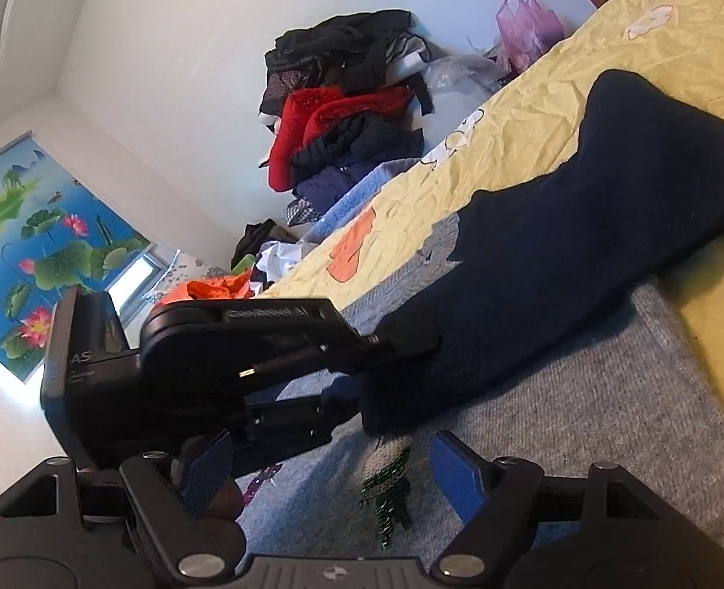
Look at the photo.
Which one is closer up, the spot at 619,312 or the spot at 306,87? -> spot at 619,312
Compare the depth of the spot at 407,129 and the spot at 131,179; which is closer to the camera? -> spot at 407,129
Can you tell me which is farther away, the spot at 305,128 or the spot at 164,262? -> spot at 164,262
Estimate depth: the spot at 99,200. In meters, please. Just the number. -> 2.44
